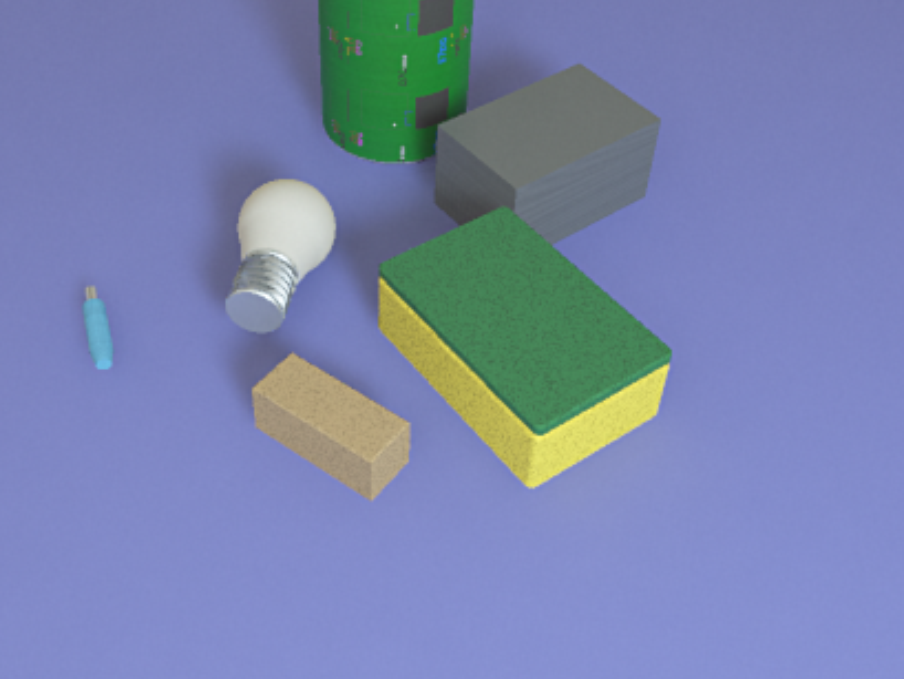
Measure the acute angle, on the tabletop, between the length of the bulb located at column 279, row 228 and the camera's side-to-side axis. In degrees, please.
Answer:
81
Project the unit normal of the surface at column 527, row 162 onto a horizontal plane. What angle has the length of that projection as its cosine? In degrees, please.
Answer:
90
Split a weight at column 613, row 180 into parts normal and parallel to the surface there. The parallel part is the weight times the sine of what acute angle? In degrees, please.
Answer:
90
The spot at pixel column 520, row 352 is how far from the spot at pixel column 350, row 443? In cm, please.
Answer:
7.4
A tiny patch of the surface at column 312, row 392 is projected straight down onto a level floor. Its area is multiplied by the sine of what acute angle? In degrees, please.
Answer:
90
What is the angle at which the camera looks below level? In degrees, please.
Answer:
47
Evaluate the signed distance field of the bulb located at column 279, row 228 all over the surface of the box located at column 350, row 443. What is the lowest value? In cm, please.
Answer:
2.3
